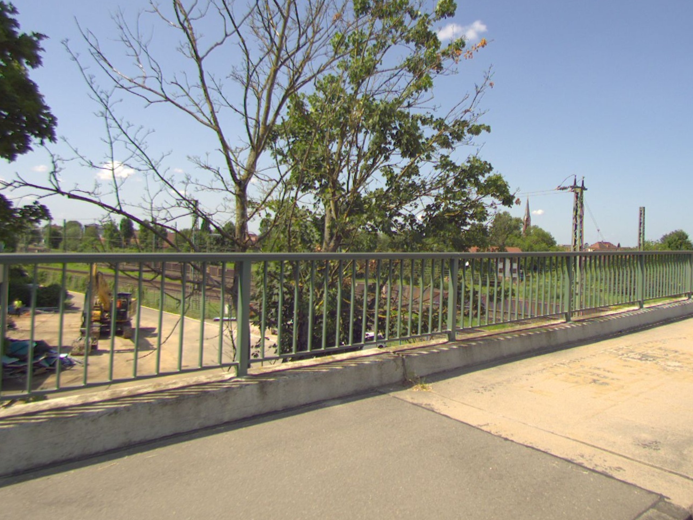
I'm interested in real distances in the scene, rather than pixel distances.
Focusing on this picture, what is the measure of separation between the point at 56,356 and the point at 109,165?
30224 millimetres

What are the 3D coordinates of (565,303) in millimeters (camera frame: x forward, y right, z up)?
(7032, 2935, -563)

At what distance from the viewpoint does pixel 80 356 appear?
35.9m

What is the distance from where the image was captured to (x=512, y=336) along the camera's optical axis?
49877 mm

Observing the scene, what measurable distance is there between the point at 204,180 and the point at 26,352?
2963 cm

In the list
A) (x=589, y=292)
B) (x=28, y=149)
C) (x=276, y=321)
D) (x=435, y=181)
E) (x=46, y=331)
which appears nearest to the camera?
(x=28, y=149)

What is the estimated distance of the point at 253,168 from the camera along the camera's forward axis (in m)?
7.40

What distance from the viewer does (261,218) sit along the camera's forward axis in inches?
471

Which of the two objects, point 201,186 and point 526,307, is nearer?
point 526,307

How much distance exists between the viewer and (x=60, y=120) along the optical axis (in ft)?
20.2

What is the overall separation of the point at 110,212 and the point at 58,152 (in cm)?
116

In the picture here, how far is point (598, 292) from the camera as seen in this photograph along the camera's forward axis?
25.3 ft

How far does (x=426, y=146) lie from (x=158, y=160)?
3988 mm

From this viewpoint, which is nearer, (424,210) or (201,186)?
(201,186)

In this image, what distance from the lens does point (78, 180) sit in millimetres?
8172

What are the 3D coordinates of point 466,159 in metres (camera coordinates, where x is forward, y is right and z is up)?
(9.20, 2.10, 1.70)

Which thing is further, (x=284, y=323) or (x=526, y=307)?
(x=284, y=323)

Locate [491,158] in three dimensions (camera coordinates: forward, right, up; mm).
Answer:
(9056, 2510, 1683)

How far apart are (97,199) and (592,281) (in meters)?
7.33

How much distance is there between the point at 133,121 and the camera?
21.8 ft

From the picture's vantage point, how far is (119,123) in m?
6.71

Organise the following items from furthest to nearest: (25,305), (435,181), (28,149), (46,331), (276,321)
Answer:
1. (25,305)
2. (46,331)
3. (276,321)
4. (435,181)
5. (28,149)

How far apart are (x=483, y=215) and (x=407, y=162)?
1623 mm
